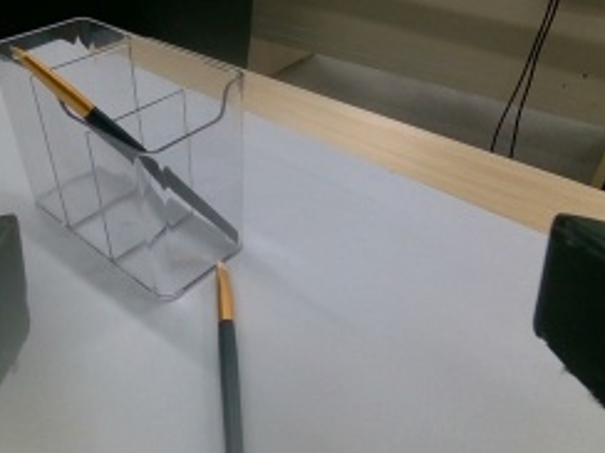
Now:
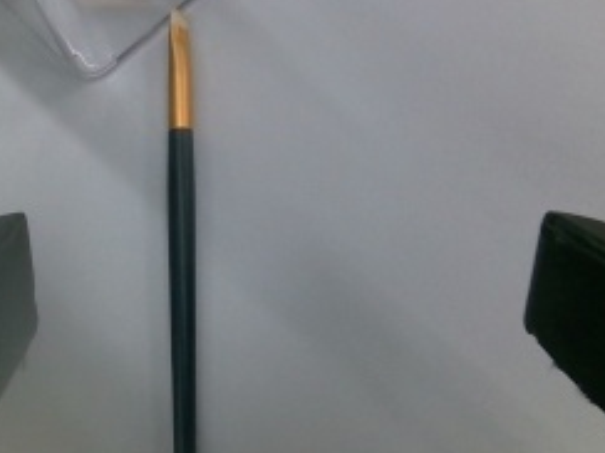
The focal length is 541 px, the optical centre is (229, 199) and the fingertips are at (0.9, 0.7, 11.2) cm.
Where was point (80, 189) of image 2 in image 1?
[159, 362]
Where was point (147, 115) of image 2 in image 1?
[203, 319]
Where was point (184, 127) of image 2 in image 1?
[228, 319]
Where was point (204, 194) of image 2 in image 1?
[244, 361]
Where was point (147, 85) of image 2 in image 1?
[202, 303]
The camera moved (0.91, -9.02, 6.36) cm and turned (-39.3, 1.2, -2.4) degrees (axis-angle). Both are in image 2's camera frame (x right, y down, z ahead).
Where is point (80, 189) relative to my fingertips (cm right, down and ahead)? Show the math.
Match in image 1: (159, 362)
Lens distortion: small
Without the rotation = (159, 362) rotated by (39.3, -1.2, 2.4) degrees = (145, -29)
Disparity in y = -29 - 189 = -218 px
Pixels from centre = -29 - 199 = -228 px
Depth = (focal length * move down - pixels from centre * move ahead) / disparity = (541 * (-9.02) - (-228) * 6.36) / (-218) = (-4879.82 - (-1450.08)) / (-218) = -3429.74 / (-218) = 15.7 cm
Right of the camera = (x - centre x) * depth / focal length = (80 - 229) * 15.7 / 541 = -4.3 cm
Down from the camera = (y - centre y) * depth / focal length = (189 - 199) * 15.7 / 541 = -0.3 cm
Offset = (right, down, depth) - fingertips = (-4.3, -0.3, 15.7) - (0.9, 0.7, 11.2) = (-5.2, -1.0, 4.5) cm
Is that point where the fingertips would close? no
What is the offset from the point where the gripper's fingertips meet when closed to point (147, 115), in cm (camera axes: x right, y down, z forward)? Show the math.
Match in image 1: (203, 319)
Lens distortion: small
Without the rotation = (203, 319) rotated by (39.3, -1.2, 2.4) degrees = (191, -76)
Disparity in y = -76 - 115 = -191 px
Pixels from centre = -76 - 199 = -275 px
Depth = (focal length * move down - pixels from centre * move ahead) / disparity = (541 * (-9.02) - (-275) * 6.36) / (-191) = (-4879.82 - (-1749)) / (-191) = -3130.82 / (-191) = 16.4 cm
Right of the camera = (x - centre x) * depth / focal length = (147 - 229) * 16.4 / 541 = -2.5 cm
Down from the camera = (y - centre y) * depth / focal length = (115 - 199) * 16.4 / 541 = -2.5 cm
Offset = (right, down, depth) - fingertips = (-2.5, -2.5, 16.4) - (0.9, 0.7, 11.2) = (-3.4, -3.2, 5.2) cm
Is that point where the fingertips would close? no
